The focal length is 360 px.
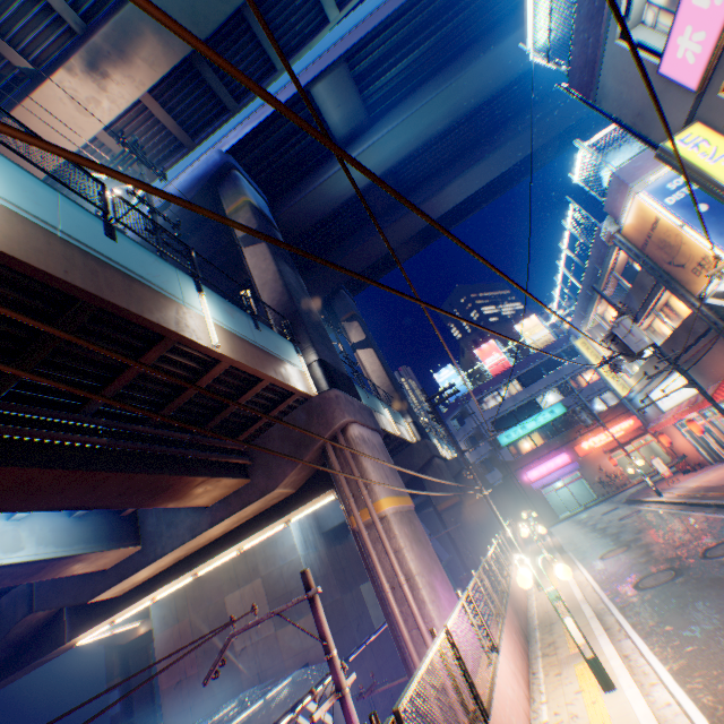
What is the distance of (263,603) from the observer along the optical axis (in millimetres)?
22031

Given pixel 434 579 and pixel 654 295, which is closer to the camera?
pixel 434 579

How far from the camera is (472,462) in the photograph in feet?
142

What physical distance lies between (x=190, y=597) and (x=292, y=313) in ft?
70.2

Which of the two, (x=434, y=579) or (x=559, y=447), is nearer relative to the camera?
(x=434, y=579)

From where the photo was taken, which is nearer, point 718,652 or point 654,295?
point 718,652

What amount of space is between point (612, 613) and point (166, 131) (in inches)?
1024

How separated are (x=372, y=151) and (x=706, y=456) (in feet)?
94.1

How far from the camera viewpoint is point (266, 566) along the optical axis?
74.5ft

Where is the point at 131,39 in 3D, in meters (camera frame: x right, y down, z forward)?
(-8.77, -12.31, 13.80)

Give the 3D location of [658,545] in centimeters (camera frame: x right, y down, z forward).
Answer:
(1104, 683, 1345)

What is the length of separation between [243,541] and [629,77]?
1907 centimetres

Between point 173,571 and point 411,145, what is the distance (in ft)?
87.9

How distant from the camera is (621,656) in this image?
766cm

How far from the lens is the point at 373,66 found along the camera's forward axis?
67.6ft

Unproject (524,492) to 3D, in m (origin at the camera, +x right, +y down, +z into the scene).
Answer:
(16.91, 13.61, 37.72)

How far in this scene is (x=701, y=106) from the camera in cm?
813

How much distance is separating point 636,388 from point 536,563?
14671 millimetres

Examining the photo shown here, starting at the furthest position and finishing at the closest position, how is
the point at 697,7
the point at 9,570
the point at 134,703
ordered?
the point at 134,703, the point at 9,570, the point at 697,7

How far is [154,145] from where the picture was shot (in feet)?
60.3

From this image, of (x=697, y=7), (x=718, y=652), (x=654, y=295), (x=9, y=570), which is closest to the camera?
(x=718, y=652)

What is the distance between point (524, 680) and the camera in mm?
7758

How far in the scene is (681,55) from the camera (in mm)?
7758
